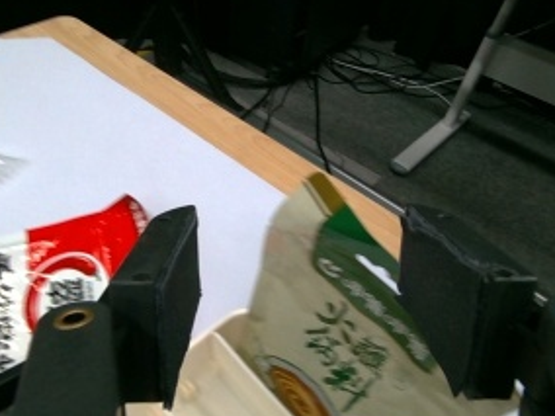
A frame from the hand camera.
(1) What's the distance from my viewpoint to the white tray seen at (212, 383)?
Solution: about 0.29 m
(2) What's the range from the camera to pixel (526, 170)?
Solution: about 1.58 m
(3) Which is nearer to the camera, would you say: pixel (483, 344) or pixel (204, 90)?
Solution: pixel (483, 344)
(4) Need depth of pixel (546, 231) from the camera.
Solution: about 1.39 m
